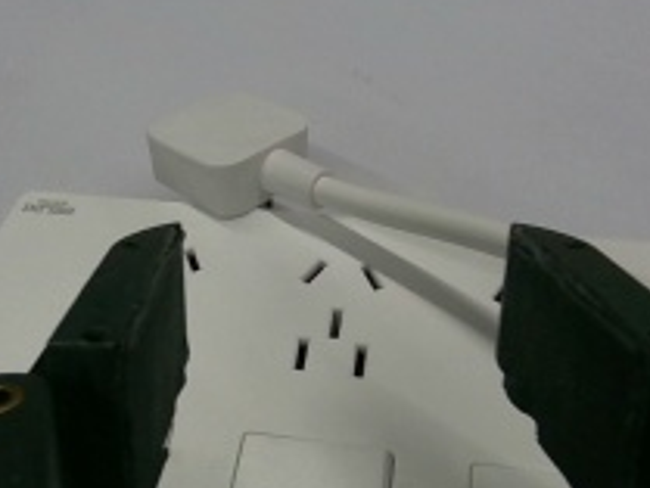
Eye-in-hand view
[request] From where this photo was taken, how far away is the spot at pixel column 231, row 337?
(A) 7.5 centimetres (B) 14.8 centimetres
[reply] B
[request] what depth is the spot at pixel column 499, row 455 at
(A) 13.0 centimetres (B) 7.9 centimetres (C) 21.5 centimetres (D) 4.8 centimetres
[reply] A
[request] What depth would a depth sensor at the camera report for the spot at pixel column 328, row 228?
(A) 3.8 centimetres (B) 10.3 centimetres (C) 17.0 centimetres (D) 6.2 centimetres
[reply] C
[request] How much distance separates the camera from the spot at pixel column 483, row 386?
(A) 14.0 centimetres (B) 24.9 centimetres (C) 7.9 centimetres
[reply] A
